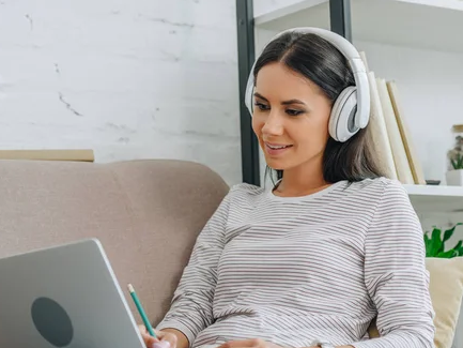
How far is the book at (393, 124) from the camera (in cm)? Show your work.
Opposite edges: (378, 78), (407, 183)
True size: about 24.0 cm
Apparent size = sqrt((407 - 378)^2 + (183 - 78)^2) = 109 px
Focal length: about 900 px
Distance = focal length * true size / apparent size = 900 * 24.0 / 109 = 198.2 cm
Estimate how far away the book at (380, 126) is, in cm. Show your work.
Opposite edges: (368, 72), (391, 179)
True size: about 23.4 cm
Apparent size = sqrt((391 - 368)^2 + (179 - 72)^2) = 109 px
Distance = focal length * true size / apparent size = 900 * 23.4 / 109 = 193.2 cm
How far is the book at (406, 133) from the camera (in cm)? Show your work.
Opposite edges: (390, 81), (420, 184)
True size: about 23.8 cm
Apparent size = sqrt((420 - 390)^2 + (184 - 81)^2) = 107 px
Distance = focal length * true size / apparent size = 900 * 23.8 / 107 = 200.2 cm
